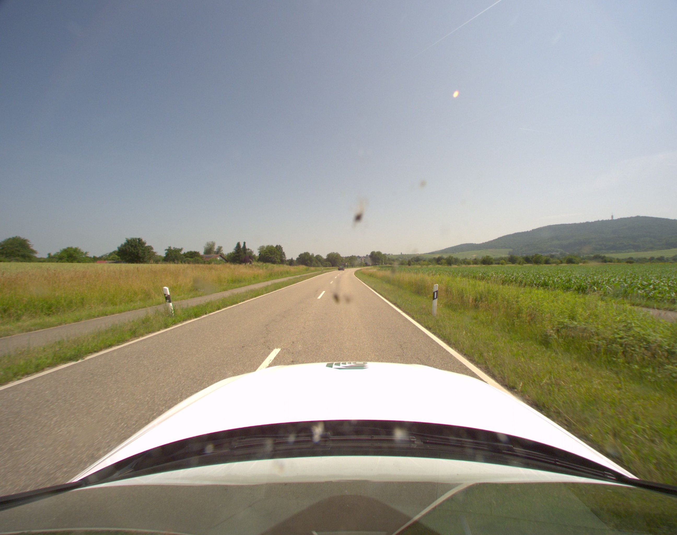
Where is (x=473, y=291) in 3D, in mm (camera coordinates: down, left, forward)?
(992, -5146, 9990)

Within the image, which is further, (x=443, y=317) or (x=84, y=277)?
(x=84, y=277)

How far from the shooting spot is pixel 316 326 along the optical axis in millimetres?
6476

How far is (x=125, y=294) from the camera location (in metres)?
12.1

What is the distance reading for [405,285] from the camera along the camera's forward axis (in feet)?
54.6

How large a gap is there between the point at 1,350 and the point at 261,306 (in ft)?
20.3

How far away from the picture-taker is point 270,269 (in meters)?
37.1

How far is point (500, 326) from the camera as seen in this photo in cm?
630

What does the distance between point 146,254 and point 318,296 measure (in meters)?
83.1

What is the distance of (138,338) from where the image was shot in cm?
555

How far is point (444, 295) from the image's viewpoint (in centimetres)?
1092

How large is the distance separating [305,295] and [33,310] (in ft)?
33.0

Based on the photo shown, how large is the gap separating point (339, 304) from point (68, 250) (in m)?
99.2

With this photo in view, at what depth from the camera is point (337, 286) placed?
20873mm

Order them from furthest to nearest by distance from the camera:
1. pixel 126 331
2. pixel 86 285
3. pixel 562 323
pixel 86 285
pixel 126 331
pixel 562 323

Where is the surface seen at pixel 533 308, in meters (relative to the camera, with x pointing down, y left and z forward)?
(1.18, -5.30, 7.07)

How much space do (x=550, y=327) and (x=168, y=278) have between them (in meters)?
18.9

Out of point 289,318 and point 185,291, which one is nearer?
point 289,318

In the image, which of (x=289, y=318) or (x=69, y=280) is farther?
(x=69, y=280)

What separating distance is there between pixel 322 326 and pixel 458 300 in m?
5.65

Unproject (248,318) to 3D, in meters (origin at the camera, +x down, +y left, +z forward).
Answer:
(1.58, 2.89, 7.70)

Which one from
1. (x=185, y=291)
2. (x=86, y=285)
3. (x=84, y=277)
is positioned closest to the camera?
(x=86, y=285)

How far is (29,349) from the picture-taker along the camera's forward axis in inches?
192
